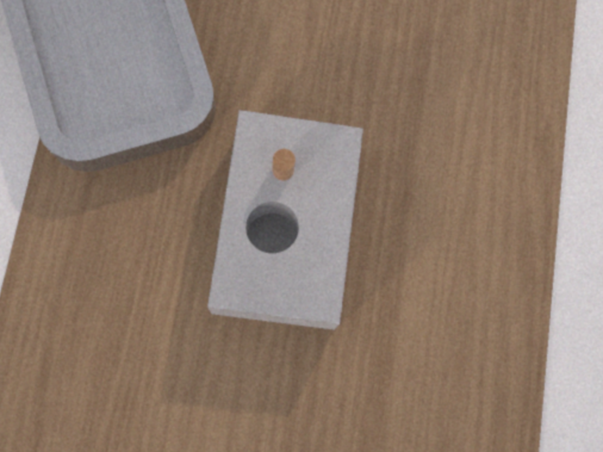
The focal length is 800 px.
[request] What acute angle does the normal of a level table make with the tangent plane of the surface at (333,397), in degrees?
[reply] 90
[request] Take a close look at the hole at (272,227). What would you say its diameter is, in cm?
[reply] 2.2
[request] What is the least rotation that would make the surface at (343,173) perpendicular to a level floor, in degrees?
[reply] 90
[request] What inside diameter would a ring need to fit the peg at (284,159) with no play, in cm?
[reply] 0.9
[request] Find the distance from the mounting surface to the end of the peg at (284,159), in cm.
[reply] 1.5
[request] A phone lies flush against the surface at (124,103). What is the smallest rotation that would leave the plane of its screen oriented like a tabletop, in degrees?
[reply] 0
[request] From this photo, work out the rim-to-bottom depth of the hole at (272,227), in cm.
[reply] 2.1
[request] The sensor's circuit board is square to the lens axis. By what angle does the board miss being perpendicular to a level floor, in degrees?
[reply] 77
